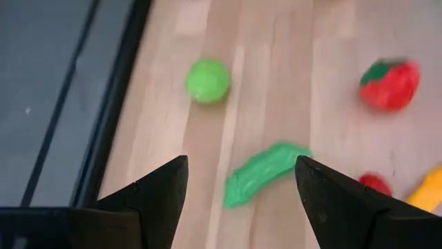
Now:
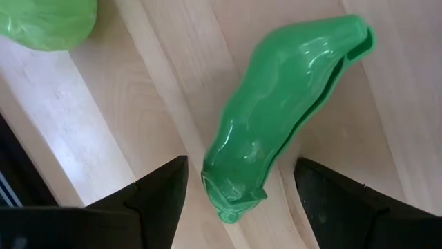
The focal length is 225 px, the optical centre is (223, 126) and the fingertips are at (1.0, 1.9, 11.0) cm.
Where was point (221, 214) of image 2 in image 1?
[227, 200]
